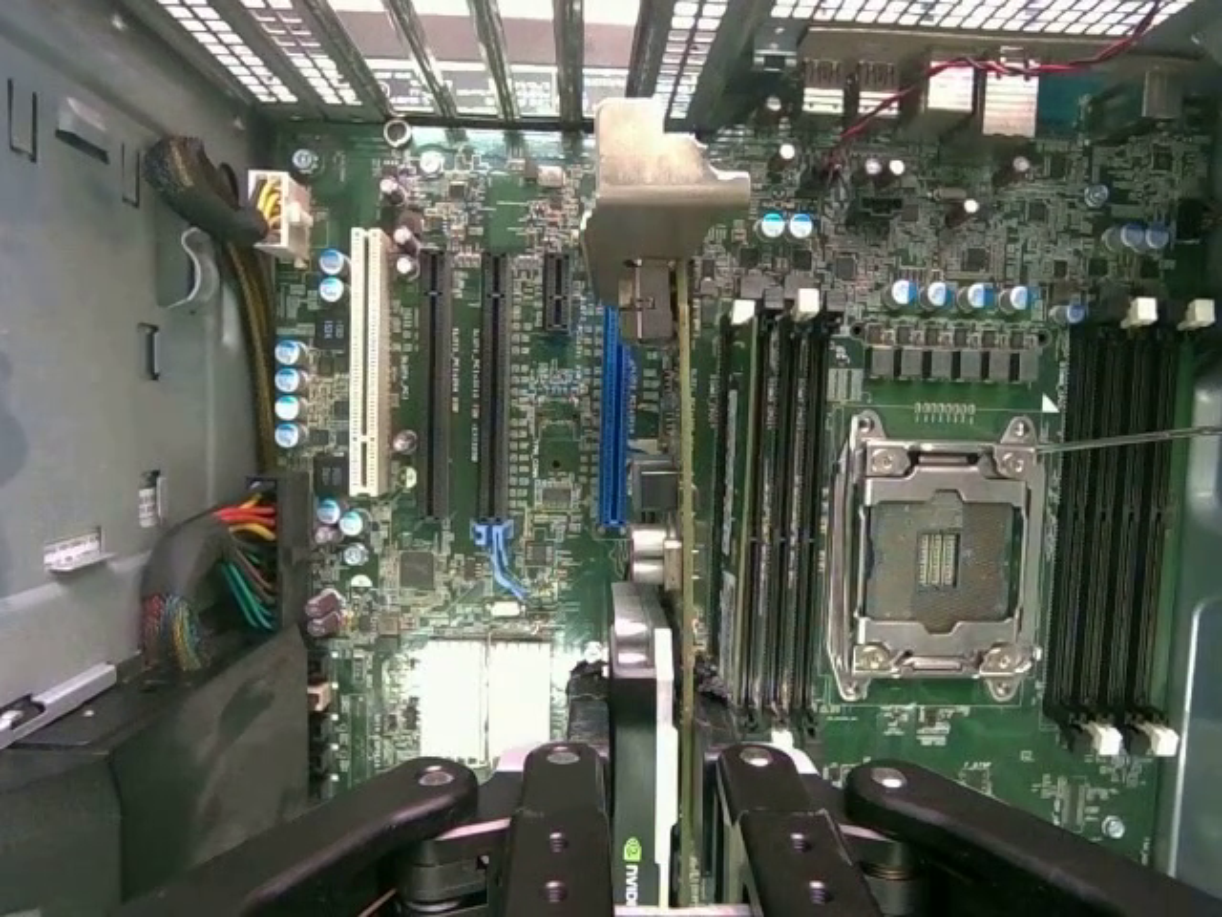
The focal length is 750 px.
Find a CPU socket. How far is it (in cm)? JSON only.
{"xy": [936, 533], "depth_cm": 26.4}
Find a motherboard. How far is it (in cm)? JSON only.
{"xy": [923, 314], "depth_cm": 26.0}
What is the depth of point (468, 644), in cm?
26.0
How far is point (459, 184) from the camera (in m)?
0.25
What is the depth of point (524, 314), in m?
0.26
